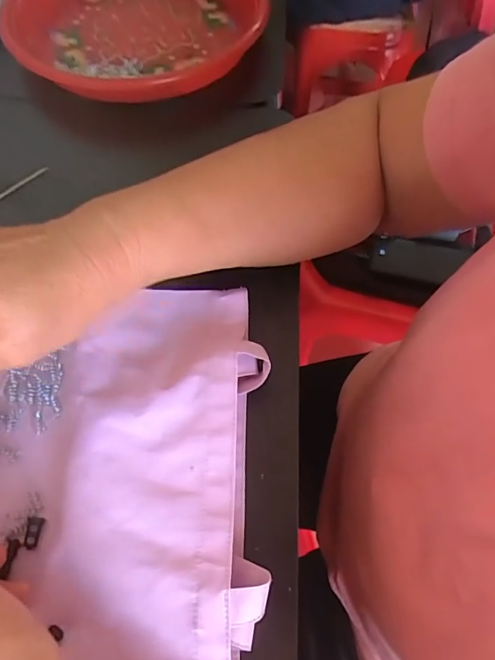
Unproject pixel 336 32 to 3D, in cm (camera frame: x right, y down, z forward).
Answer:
(19.8, -62.9, 106.0)

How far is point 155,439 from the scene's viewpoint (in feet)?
0.81

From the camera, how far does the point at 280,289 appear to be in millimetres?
316

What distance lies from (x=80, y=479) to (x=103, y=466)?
1.3cm

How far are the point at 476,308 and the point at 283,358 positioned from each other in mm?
121

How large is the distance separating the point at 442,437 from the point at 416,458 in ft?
0.08

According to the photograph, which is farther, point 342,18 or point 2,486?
point 342,18

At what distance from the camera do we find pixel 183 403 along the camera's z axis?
25.5 cm

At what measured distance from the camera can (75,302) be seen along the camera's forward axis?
0.717 ft

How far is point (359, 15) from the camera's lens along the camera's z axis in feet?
3.41

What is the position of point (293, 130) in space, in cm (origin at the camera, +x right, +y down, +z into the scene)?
(3.1, -12.7, 31.5)

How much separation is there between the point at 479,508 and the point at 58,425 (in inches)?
9.28

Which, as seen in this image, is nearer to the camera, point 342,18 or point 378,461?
point 378,461

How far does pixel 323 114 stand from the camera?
32.4cm

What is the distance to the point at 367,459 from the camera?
30.7 cm

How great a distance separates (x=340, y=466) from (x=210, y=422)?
0.540 ft

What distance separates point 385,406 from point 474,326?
93 millimetres

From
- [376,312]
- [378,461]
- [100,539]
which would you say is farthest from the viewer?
[376,312]

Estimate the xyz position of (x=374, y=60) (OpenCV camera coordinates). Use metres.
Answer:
(0.315, -0.643, 1.185)

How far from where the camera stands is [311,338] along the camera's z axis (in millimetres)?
698

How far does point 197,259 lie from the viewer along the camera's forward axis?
0.27 m

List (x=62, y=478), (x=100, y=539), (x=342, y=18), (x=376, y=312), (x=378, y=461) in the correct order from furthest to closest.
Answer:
(x=342, y=18)
(x=376, y=312)
(x=378, y=461)
(x=62, y=478)
(x=100, y=539)
